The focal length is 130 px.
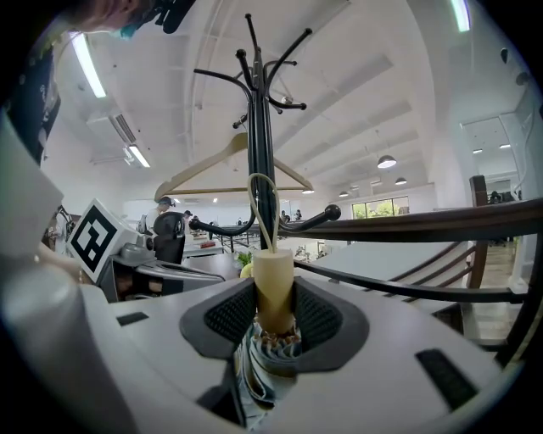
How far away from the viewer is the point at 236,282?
8.9 centimetres

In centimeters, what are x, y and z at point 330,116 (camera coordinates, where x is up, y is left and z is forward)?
(256.7, -147.5, 266.5)

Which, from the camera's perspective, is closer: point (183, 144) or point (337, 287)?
point (337, 287)

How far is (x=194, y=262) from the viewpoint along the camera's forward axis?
1059 mm

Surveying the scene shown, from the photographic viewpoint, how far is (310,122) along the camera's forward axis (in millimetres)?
2930

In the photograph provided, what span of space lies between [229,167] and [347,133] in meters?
4.403

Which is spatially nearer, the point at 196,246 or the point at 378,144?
the point at 196,246

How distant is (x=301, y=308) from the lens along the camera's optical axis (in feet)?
0.262

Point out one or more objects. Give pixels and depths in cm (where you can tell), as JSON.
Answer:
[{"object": "folded canopy", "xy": [259, 372]}, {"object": "cream handle", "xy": [273, 283], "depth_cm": 8.5}]

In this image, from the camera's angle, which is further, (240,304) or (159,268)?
(159,268)

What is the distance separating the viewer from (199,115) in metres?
2.225

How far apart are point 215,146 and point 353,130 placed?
13.708ft

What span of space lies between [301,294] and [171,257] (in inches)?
41.96

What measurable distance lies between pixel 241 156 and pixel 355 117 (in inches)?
158.40

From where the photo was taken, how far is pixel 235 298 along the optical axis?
0.232ft

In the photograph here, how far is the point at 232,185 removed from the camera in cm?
28.7

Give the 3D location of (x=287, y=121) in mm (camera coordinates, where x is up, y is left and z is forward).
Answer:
(2513, -370, 2962)

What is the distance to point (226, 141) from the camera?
3.434m
